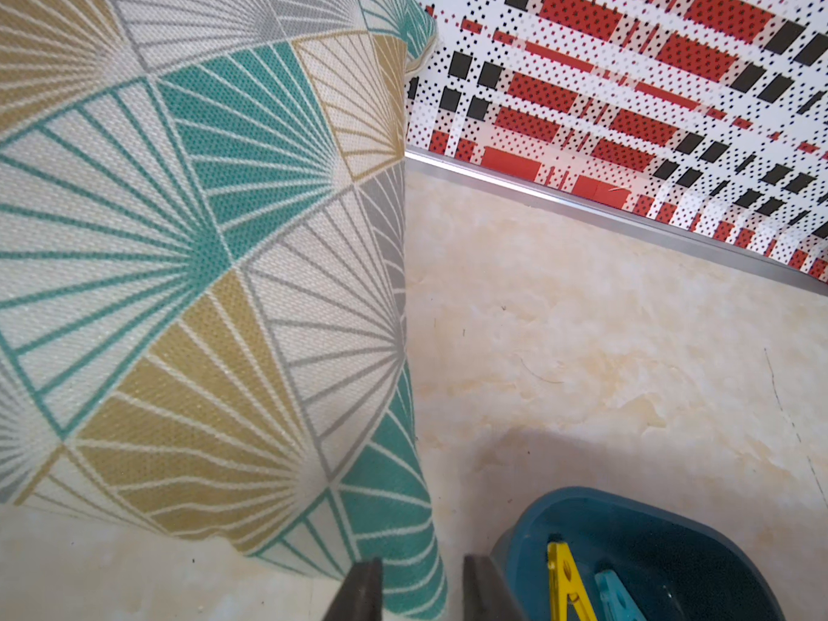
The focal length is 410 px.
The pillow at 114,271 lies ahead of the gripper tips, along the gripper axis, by 2 in.
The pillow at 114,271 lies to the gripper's left.
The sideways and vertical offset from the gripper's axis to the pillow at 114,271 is 4 in to the left and 2 in up.
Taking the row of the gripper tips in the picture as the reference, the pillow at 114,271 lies above it.
